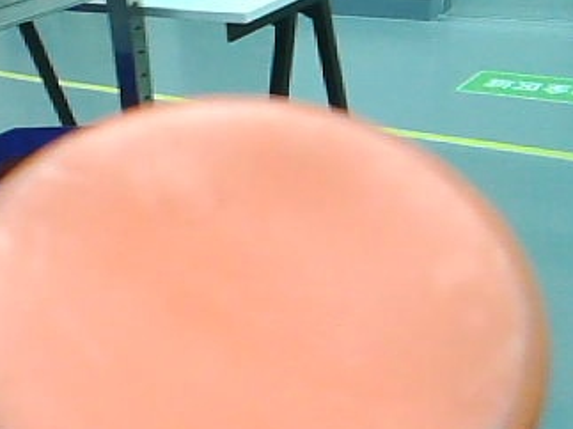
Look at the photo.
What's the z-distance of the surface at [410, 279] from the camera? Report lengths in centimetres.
around 7.6 cm
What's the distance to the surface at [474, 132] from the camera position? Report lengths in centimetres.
around 297.4 cm
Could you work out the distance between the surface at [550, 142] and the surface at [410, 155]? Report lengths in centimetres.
around 289.0 cm
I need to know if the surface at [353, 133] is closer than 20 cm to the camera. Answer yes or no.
yes
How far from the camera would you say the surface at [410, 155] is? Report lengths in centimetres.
around 8.6 cm
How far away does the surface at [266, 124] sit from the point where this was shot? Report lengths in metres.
around 0.085 m
